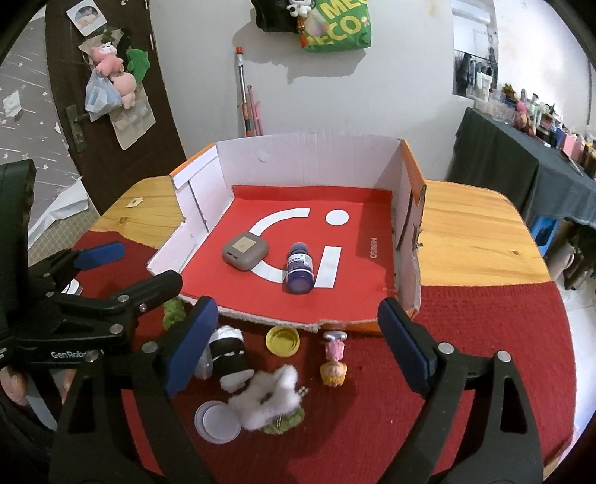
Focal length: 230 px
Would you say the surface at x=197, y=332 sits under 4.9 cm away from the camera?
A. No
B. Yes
A
